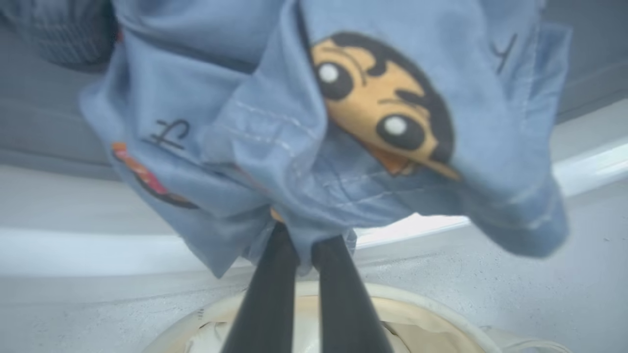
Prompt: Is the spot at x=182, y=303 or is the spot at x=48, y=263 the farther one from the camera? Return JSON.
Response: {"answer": "spot at x=182, y=303"}

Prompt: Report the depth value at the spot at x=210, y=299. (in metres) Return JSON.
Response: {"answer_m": 0.209}

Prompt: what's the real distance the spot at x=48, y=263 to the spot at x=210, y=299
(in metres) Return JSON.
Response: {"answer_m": 0.116}

